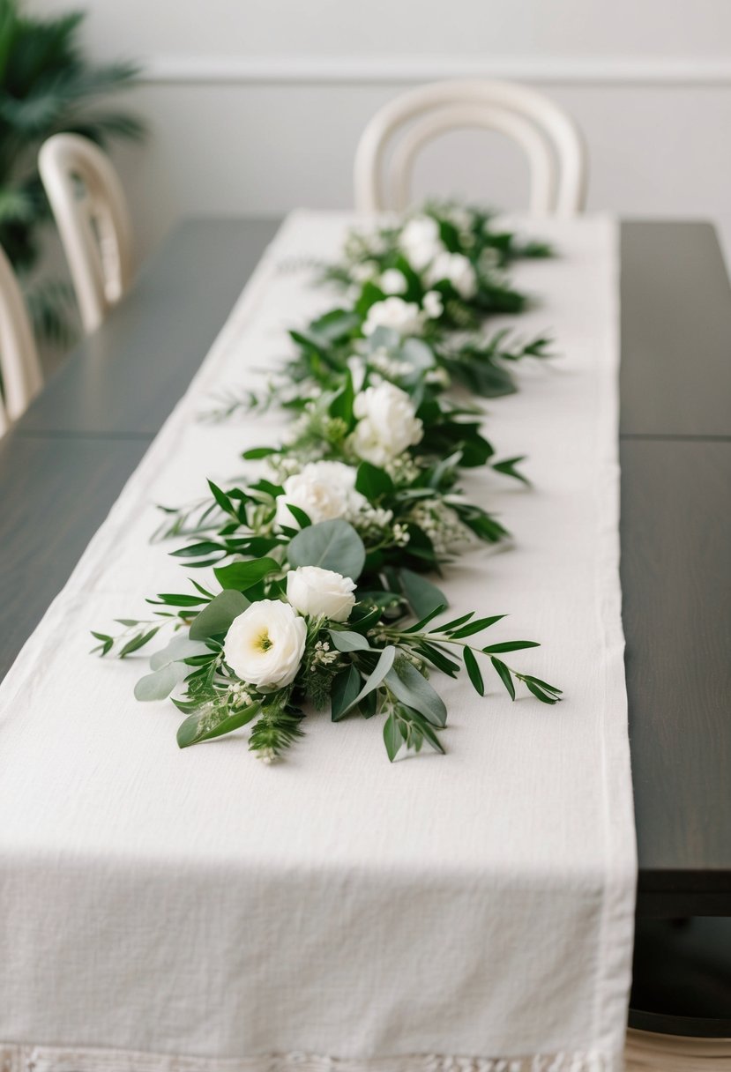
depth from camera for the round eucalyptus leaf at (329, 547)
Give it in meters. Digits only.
1.63

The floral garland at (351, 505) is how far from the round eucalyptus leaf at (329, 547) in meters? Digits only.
0.09

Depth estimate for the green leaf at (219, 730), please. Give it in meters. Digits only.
1.50

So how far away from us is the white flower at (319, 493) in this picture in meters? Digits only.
1.69

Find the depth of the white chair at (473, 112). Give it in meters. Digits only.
3.17

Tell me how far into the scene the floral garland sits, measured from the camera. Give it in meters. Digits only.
1.71

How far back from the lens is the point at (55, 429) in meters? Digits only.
2.11

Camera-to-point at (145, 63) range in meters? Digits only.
4.12

